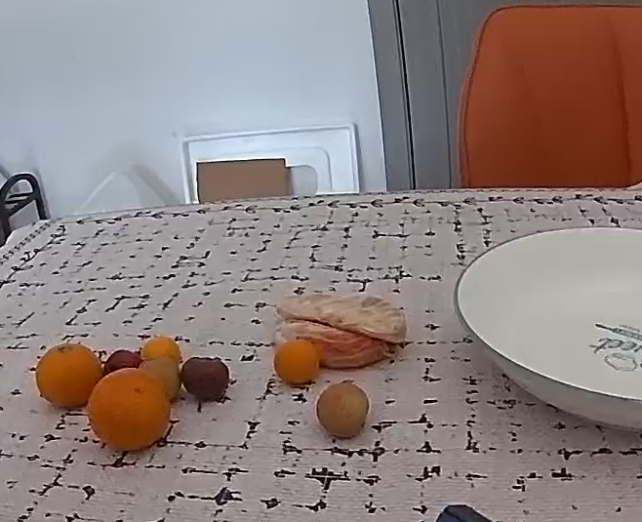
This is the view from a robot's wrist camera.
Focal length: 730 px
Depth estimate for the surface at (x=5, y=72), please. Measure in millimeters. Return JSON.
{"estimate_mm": 1935}
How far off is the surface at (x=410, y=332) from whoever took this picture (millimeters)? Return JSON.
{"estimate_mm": 433}
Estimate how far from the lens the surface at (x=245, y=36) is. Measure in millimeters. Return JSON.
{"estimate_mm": 1826}
